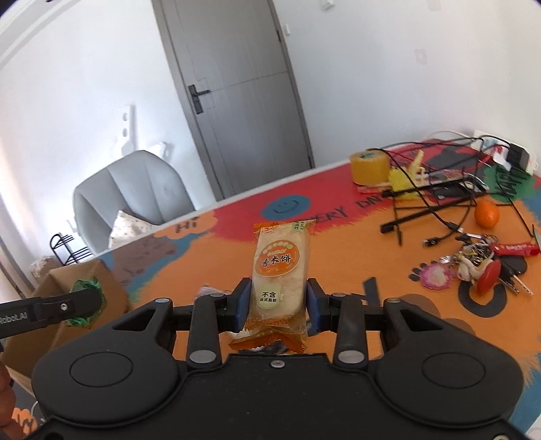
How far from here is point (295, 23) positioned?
1292mm

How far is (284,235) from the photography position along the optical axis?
6.35 inches

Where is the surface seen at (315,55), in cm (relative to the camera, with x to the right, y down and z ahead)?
(22.9, -100.9, 126.6)

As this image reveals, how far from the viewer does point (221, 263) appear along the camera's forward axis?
390 mm

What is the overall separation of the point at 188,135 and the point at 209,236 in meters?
1.590

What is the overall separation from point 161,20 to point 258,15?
752 millimetres

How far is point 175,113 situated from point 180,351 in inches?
72.77

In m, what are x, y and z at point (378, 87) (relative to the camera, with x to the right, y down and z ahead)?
(0.420, -0.561, 0.882)

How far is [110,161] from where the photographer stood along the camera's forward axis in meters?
1.674

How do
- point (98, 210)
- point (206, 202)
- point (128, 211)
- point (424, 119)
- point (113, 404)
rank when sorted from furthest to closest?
point (206, 202), point (128, 211), point (98, 210), point (424, 119), point (113, 404)

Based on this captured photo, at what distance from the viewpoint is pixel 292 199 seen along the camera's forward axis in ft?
1.669

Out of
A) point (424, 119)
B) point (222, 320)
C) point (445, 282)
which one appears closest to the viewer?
point (222, 320)

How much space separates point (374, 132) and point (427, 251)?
0.925m

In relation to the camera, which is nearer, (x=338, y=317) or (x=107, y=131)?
(x=338, y=317)

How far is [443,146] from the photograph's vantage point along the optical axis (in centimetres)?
56.7

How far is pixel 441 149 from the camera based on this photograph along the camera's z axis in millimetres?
554

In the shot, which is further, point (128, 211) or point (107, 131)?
point (107, 131)

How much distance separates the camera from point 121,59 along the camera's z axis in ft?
4.392

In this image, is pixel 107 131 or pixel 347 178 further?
pixel 107 131

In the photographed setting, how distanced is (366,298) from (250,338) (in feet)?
0.607

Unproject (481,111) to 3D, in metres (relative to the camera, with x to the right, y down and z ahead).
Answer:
(0.549, -0.299, 0.463)

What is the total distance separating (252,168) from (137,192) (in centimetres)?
122.5

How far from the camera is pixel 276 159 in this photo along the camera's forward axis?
81.32 inches
